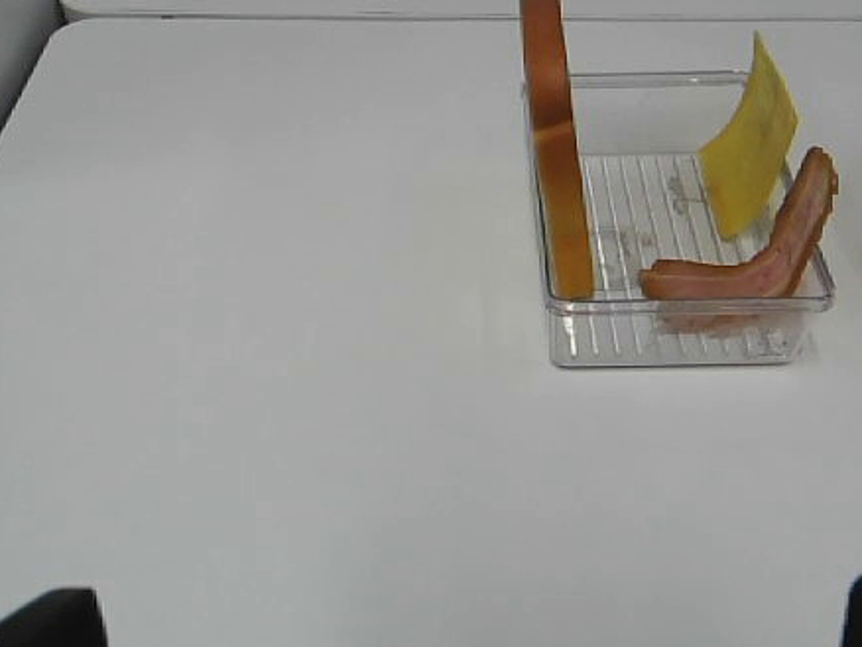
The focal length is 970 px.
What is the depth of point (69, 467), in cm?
43.8
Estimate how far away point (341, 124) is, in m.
0.613
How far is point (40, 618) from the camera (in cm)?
10.5
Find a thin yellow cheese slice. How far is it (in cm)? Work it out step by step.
Location: (744, 154)
Endpoints: (714, 218), (781, 76)
Span in the image = √((781 − 714)² + (218 − 76)²) = 157 px
True span ≈ 8.3 cm
Distance from the camera = focal length × true span ÷ span in the image = 970 × 8.3 ÷ 157 = 51.3 cm
